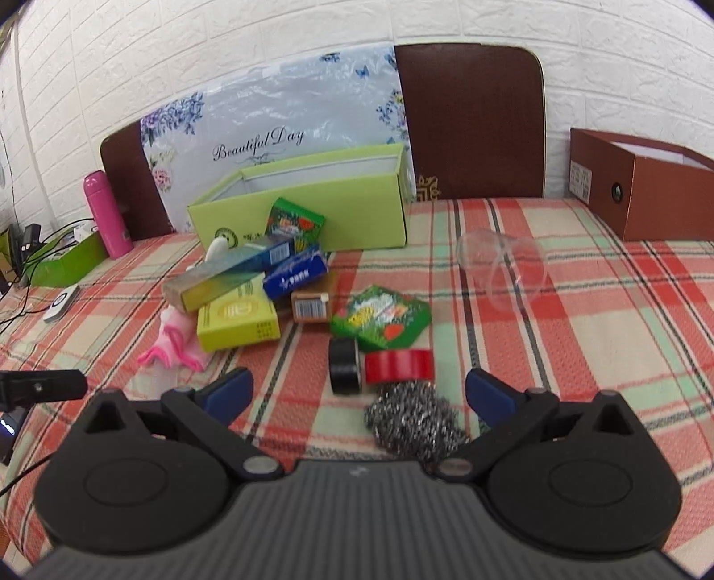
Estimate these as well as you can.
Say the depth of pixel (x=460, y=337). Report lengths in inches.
Looks like 10.1 inches.
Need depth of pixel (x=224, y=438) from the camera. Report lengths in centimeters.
6.4 centimeters from the camera.
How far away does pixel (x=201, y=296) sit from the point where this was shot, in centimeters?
Estimated at 26.3 centimeters.
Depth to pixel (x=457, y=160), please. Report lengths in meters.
0.450 meters.
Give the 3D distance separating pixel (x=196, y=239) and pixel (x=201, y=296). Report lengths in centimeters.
About 31.6 centimeters, straight-line.
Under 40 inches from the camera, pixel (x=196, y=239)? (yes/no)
yes
